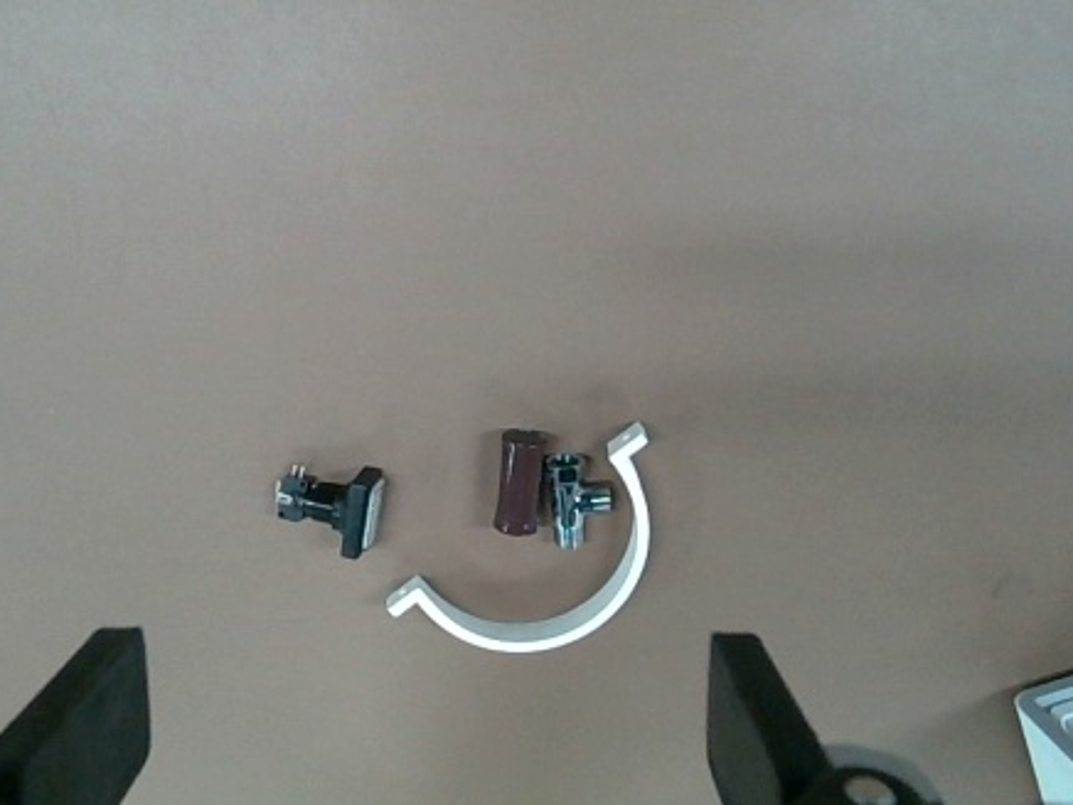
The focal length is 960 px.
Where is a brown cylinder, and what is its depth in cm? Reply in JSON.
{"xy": [520, 444], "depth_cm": 58.1}
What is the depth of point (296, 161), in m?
0.568
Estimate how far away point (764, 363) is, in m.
0.597
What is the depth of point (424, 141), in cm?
56.6
